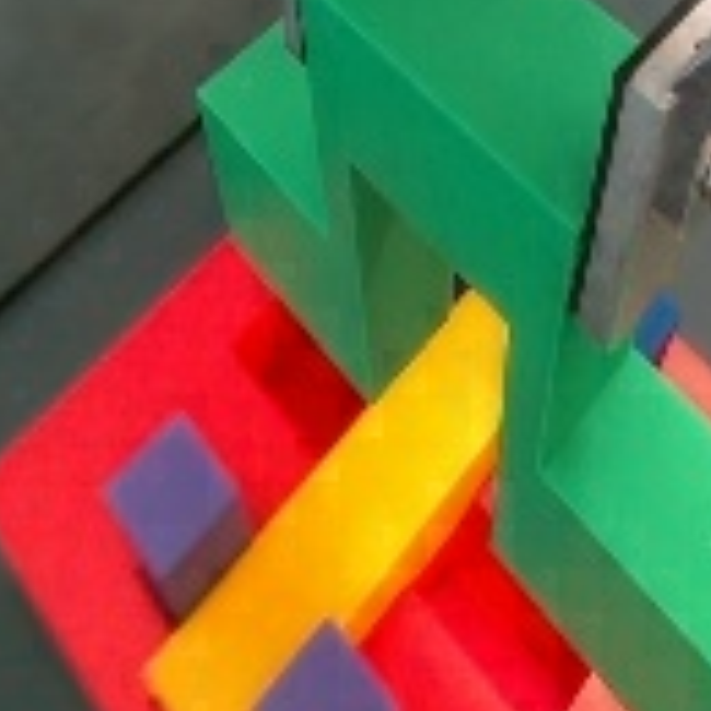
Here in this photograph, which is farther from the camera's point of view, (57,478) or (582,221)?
(57,478)

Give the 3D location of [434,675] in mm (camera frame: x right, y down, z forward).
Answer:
(27, 82, 295)

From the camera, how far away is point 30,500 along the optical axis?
1.068 feet

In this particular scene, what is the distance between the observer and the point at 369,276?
203mm

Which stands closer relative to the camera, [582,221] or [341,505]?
[582,221]

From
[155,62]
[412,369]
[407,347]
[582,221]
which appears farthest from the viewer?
[155,62]

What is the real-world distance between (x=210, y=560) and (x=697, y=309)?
25.9 centimetres

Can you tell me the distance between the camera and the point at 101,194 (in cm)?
43.8

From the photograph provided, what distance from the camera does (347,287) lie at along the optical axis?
210mm

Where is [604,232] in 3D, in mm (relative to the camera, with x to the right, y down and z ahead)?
(35, -13, 120)

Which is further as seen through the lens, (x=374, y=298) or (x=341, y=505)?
(x=341, y=505)

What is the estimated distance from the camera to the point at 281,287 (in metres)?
0.250

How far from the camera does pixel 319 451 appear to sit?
0.378 meters

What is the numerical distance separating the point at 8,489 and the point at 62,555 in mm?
31

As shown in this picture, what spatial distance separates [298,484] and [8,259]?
0.617 feet

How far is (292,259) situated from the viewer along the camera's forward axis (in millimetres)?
230

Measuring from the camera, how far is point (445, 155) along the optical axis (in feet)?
0.469

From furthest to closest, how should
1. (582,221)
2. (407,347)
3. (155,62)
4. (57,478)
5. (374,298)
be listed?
(155,62), (57,478), (407,347), (374,298), (582,221)

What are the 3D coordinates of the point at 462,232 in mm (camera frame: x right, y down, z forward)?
(19, -16, 150)

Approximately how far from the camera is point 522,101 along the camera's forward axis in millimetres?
136

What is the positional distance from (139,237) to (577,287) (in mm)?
339

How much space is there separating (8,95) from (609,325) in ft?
1.181

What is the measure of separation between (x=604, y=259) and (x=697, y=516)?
0.065 m
